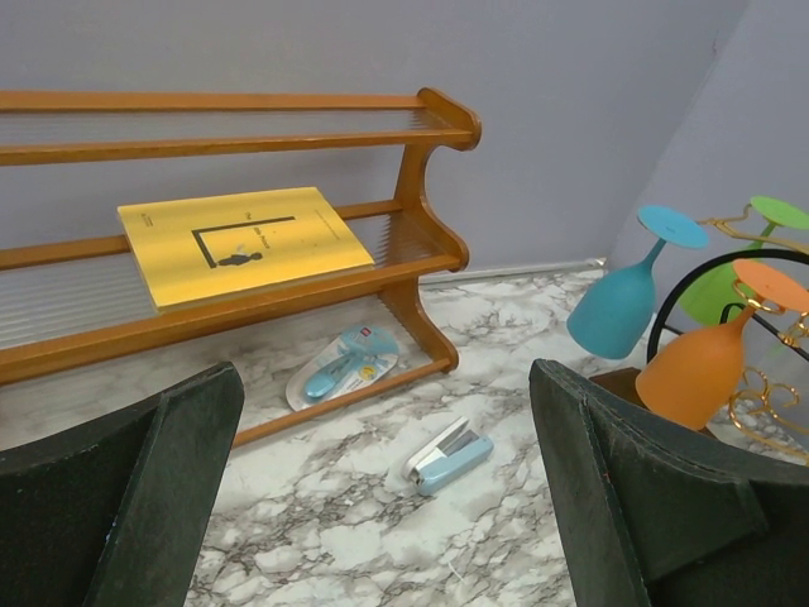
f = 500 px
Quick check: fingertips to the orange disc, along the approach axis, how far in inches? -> 8.5
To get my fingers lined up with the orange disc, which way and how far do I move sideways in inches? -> 13.2 to the right
